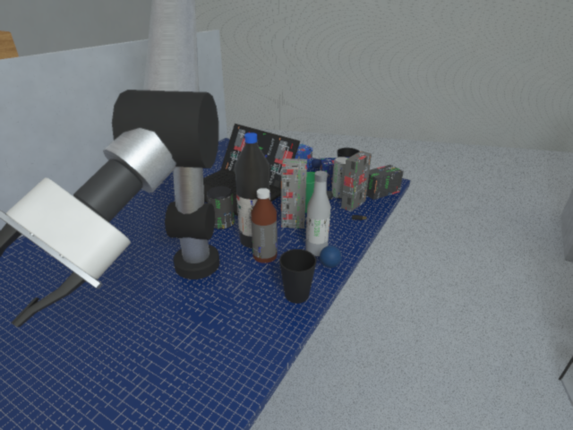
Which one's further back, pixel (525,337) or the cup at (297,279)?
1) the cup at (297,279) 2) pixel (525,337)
2
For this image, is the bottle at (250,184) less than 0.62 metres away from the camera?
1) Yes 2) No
2
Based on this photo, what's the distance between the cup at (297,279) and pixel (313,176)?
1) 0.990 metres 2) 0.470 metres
2
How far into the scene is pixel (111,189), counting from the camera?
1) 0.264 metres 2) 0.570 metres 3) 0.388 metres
3
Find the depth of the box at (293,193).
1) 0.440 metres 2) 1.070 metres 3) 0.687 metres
2
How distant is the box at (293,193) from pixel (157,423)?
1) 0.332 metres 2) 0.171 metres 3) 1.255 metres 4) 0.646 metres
4
